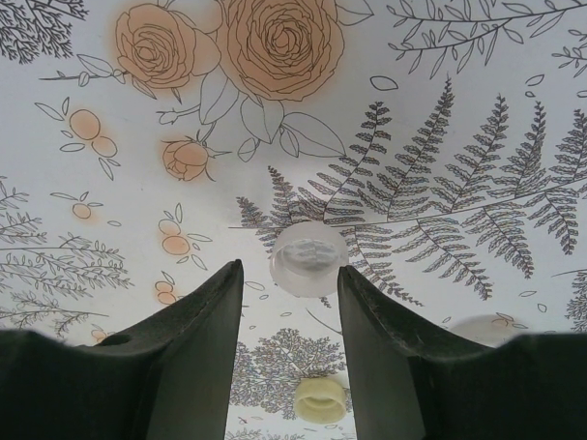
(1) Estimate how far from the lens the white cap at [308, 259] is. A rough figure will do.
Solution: 6 in
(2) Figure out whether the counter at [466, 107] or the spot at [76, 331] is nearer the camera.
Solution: the counter at [466, 107]
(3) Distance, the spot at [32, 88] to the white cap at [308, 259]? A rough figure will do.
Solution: 5 in
